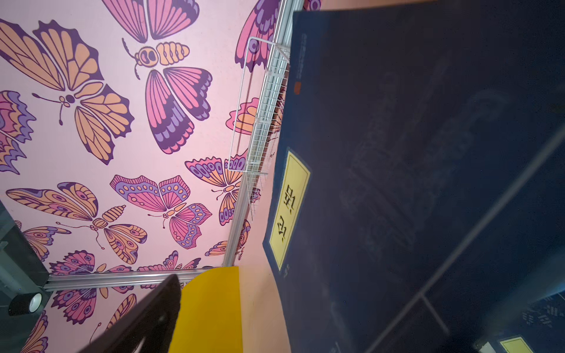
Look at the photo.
Q1. How far must the end effector move forward until its tips are level with the yellow title label at x=297, y=173? No need to be exact. Tell me briefly.
A1. 6 centimetres forward.

Q2. For the tool to point directly at the yellow title label at x=297, y=173, does it move up or down in the camera picture? Tell me briefly.
A2. Up, in the camera frame.

Q3. left shift needed to align gripper with the yellow title label at x=297, y=173? Answer yes or no.
A3. no

